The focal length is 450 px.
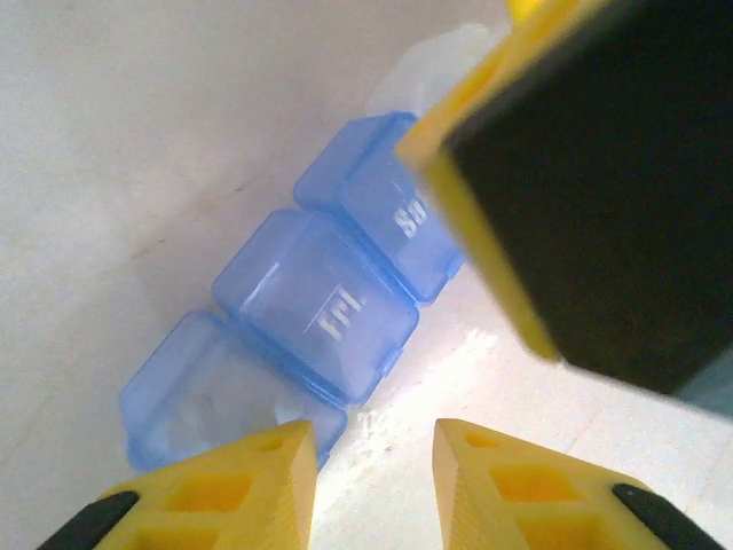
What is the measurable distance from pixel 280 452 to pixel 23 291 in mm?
65

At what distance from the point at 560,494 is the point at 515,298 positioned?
0.032m

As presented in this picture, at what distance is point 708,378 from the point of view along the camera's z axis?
0.153ft

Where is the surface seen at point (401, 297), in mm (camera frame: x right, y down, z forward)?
(8, 5, 106)

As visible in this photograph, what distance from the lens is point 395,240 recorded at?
0.102 metres

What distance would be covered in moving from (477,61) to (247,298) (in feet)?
0.325

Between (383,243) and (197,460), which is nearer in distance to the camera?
(197,460)

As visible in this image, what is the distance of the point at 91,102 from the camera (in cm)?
9.8

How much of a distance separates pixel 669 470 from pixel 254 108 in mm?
183

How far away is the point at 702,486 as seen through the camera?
0.166 m

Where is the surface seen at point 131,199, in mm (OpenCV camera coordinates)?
(-53, -17, 100)

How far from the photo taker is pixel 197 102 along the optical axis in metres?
0.105

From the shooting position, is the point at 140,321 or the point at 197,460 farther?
the point at 140,321

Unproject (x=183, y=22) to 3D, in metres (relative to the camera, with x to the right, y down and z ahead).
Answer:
(-0.043, -0.059, 0.105)

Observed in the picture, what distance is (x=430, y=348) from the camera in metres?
0.125

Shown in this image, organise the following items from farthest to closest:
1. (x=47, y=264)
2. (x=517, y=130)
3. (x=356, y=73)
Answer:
(x=356, y=73), (x=47, y=264), (x=517, y=130)

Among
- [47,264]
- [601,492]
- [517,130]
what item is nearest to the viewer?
[517,130]

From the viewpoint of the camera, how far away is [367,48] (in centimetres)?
12.1

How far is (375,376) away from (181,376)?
0.041 meters

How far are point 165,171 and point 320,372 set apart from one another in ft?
0.190

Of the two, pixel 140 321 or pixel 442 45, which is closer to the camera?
pixel 140 321

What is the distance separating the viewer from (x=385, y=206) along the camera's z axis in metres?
0.101

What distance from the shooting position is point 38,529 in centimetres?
9.2
